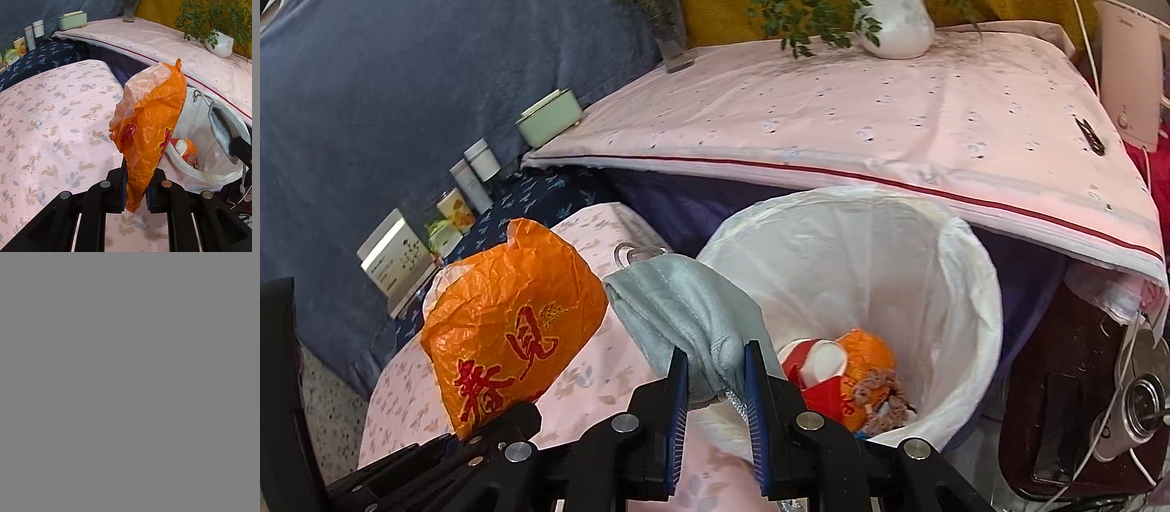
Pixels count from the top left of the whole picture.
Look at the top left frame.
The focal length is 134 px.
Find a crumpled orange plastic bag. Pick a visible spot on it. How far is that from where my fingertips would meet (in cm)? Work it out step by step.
Where the fingertips would meet: pixel (135, 158), depth ≈ 13.1 cm
Crumpled orange plastic bag: pixel (153, 122), depth ≈ 7.3 cm
Forward = object depth - fingertip depth = 7.3 - 13.1 = -5.8 cm
Right of the fingertips ≈ 1.0 cm
Down from the fingertips ≈ -3.6 cm
Distance = sqrt(forward^2 + right^2 + down^2) = sqrt((-5.8)^2 + 1.0^2 + (-3.6)^2) = 6.9 cm
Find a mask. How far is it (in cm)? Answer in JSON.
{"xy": [224, 124], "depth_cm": 12.5}
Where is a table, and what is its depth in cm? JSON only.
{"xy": [33, 134], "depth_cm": 21.9}
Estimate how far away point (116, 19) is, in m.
0.905
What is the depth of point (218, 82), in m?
0.345
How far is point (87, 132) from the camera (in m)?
0.238
